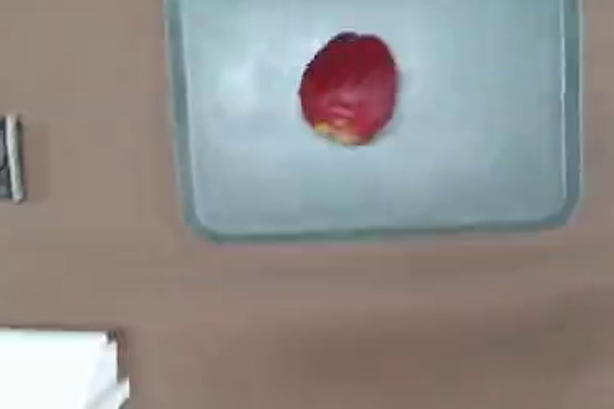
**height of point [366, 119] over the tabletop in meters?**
0.051 metres.

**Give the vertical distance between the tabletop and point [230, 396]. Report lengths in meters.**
0.000 metres.

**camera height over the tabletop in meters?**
0.568 metres.

